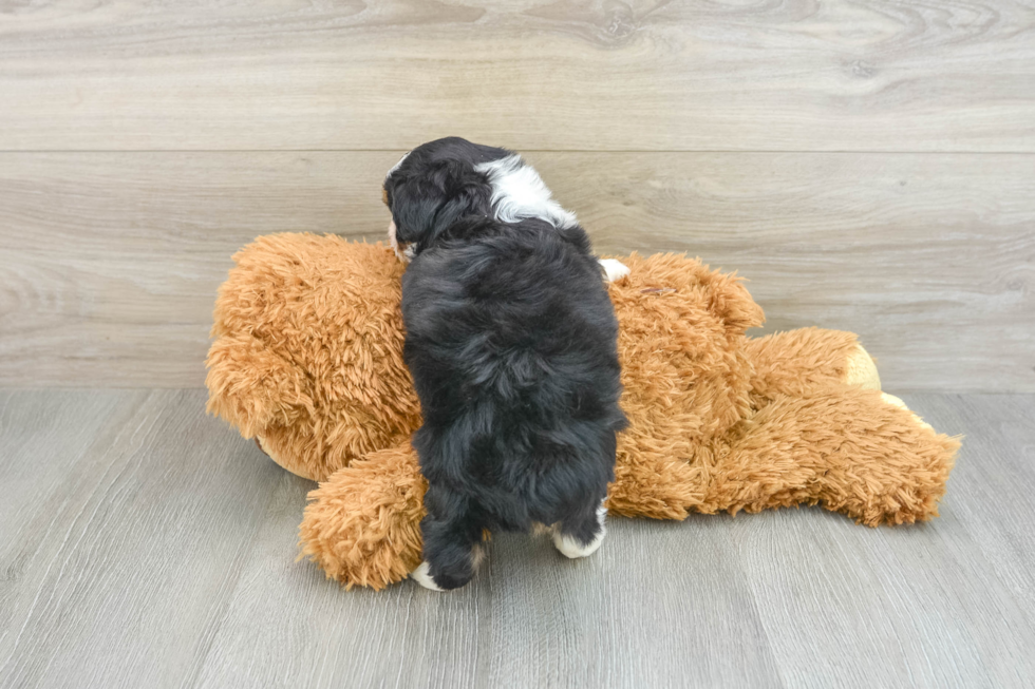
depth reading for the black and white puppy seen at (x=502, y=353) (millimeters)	559
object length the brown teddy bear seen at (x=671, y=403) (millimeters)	537
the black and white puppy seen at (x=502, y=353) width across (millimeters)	130
